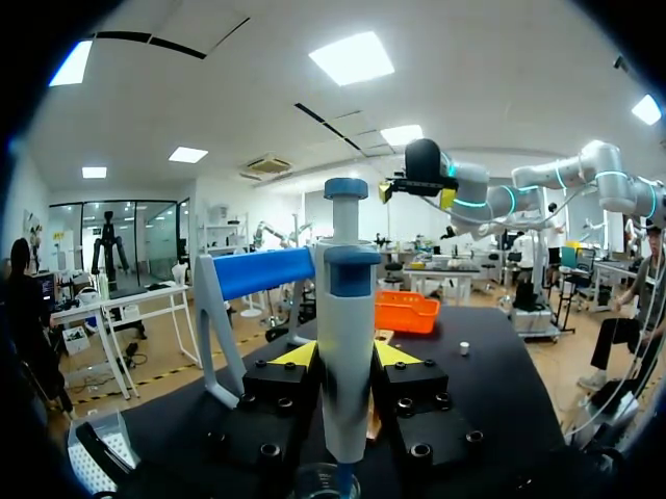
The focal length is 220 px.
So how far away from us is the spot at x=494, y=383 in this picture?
12.4in from the camera.

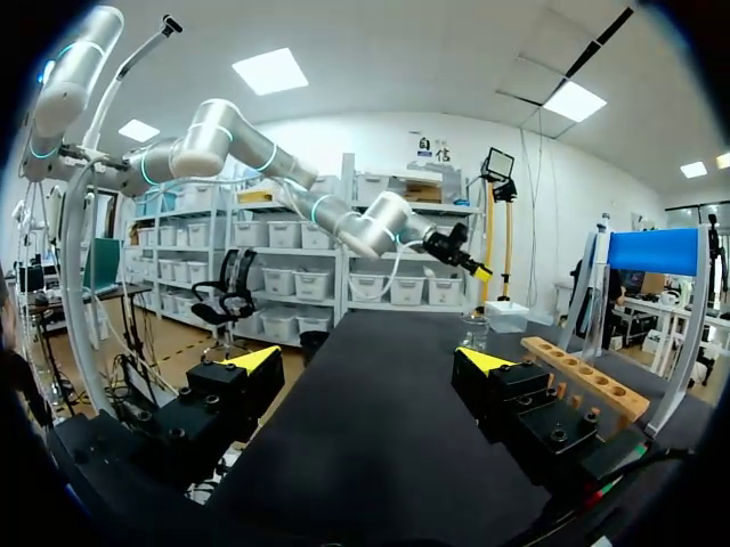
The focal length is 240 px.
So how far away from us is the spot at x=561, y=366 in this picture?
7.8in from the camera.

